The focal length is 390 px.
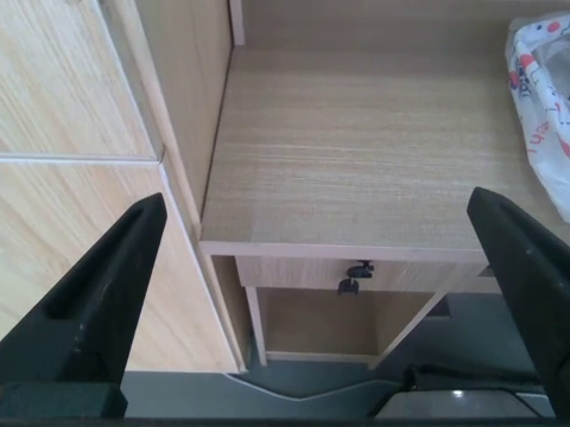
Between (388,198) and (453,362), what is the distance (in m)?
0.79

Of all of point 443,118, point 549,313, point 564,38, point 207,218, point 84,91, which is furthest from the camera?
point 564,38

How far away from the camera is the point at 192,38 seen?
1.157ft

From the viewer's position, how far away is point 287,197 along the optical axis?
41.9 cm

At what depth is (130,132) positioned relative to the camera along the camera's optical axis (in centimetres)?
27.1

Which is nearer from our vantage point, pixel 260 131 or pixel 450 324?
pixel 260 131

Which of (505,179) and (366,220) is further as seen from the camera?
(505,179)

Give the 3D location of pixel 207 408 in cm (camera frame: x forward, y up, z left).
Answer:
(95.2, -47.7, 19.0)

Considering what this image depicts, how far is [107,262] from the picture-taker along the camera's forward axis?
98 millimetres

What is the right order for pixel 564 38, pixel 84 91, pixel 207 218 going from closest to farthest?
pixel 84 91 → pixel 207 218 → pixel 564 38

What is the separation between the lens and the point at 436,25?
0.62 m

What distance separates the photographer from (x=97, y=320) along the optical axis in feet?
0.27

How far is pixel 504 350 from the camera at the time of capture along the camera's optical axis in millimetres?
1044

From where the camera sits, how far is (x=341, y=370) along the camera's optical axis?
100.7 cm

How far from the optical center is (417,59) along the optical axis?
56.4cm

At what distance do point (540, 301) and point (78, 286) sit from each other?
108 mm

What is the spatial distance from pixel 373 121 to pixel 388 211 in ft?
0.44

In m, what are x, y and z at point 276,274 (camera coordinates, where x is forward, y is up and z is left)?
(0.478, -0.075, 0.011)

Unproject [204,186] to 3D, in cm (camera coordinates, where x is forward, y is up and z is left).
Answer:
(42.0, 2.8, 8.5)

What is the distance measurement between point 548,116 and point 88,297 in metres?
0.44

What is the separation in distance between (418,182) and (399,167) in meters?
0.03

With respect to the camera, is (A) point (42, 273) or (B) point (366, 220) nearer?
(B) point (366, 220)

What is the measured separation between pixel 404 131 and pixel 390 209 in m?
0.12
